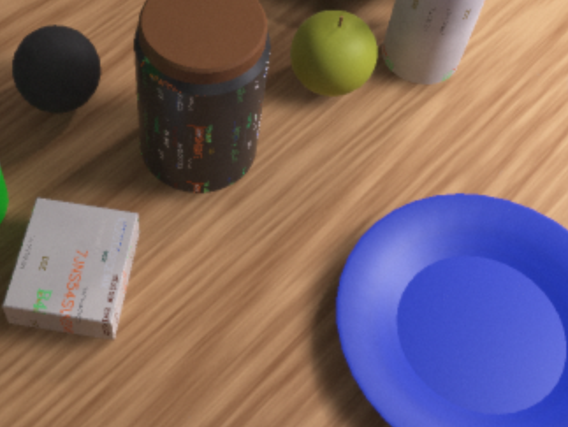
In the real scene, the box @ (72, 269) and the jar @ (201, 81) are separated by 15.3 centimetres, point to point.
Measured point to point, the surface at (451, 60) and the plate @ (489, 334) are 22.0 centimetres apart.
The surface at (231, 206) lies at roughly 64.9 centimetres from the camera.
Along the camera's viewing axis, the surface at (210, 23) is 55.0 centimetres out.
From where the picture was taken, the jar @ (201, 81) is about 53.9 centimetres away.
The distance from the camera to the plate @ (489, 334) is 61.4 centimetres.
The box @ (72, 269) appears at a camera distance of 57.8 centimetres.
The photo places the surface at (356, 303) at a depth of 60.3 centimetres.
